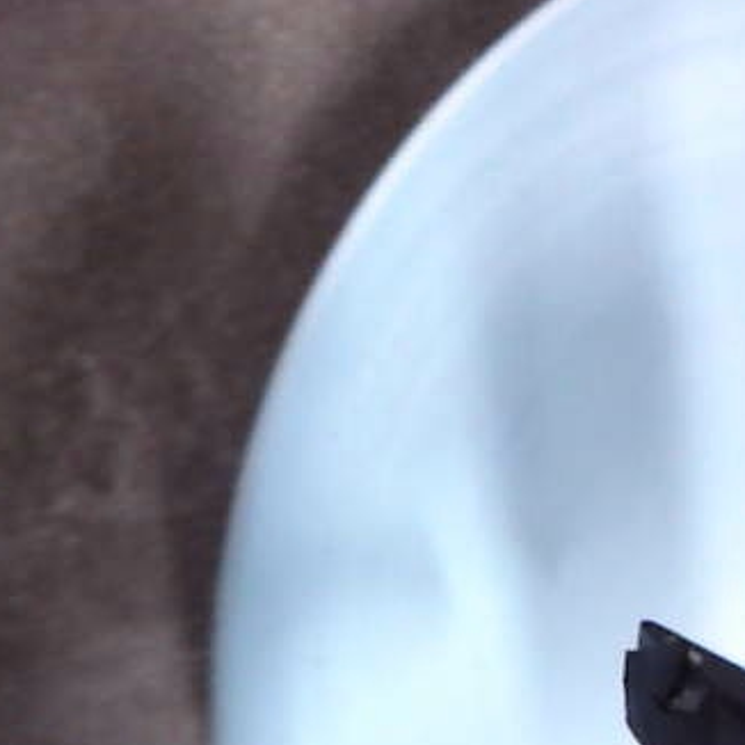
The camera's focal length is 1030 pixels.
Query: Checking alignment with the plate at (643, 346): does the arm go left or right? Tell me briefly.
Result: Right!
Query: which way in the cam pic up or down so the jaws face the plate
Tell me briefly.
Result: Needs to go up.
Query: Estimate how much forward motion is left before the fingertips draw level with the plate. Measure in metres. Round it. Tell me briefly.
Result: About 0.04 m along the axis.
